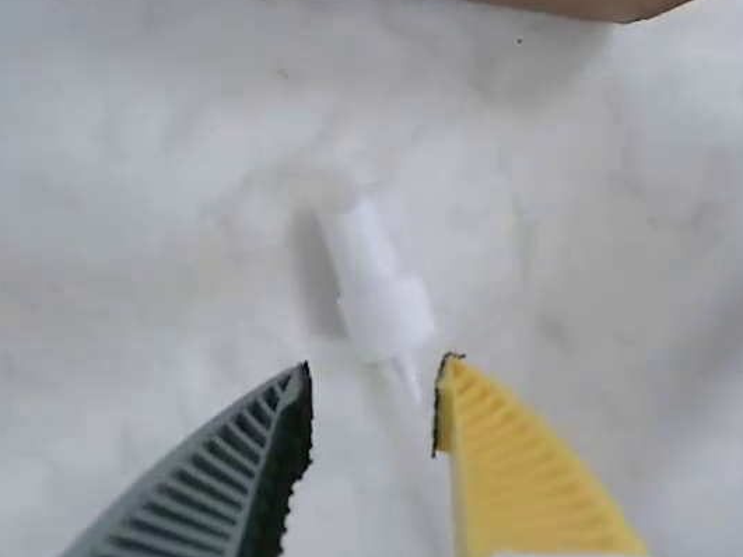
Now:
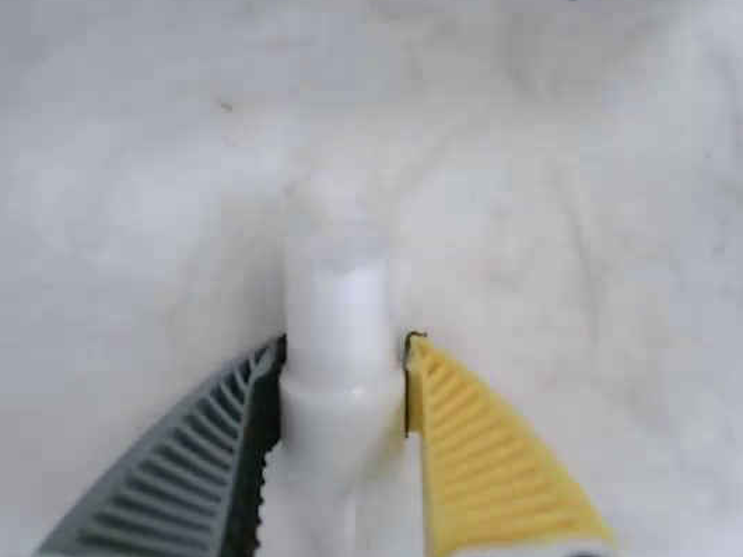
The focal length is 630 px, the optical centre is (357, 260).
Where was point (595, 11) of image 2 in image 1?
[529, 54]
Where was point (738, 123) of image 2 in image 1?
[623, 145]
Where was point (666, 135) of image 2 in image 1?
[573, 147]
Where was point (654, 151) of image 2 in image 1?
[564, 158]
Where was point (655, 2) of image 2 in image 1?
[571, 53]
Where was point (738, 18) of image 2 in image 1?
[627, 72]
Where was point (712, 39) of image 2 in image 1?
[608, 84]
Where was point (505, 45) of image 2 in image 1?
[466, 69]
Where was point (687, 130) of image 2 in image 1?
[588, 146]
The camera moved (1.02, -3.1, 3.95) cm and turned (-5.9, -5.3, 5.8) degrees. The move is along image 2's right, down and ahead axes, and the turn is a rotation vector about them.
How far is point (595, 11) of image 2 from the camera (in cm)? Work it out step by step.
Match in image 1: (529, 54)
Lens distortion: small
Corrected for the turn = (529, 54) rotated by (5.9, 5.3, -5.8) degrees = (575, -49)
Parallax in y = -49 − 11 = -60 px
Pixels from centre = -49 − 260 = -309 px
Depth = (focal length × move down − pixels from centre × move ahead) ÷ parallax = (630 × (-3.1) − (-309) × 3.95) ÷ (-60) = (-1953 − (-1220.55)) ÷ (-60) = -732.45 ÷ (-60) = 12.2 cm
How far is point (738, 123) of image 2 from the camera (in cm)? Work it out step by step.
Match in image 1: (623, 145)
Lens distortion: small
Corrected for the turn = (623, 145) rotated by (5.9, 5.3, -5.8) degrees = (686, 38)
Parallax in y = 38 − 123 = -85 px
Pixels from centre = 38 − 260 = -222 px
Depth = (focal length × move down − pixels from centre × move ahead) ÷ parallax = (630 × (-3.1) − (-222) × 3.95) ÷ (-85) = (-1953 − (-876.9)) ÷ (-85) = -1076.1 ÷ (-85) = 12.7 cm
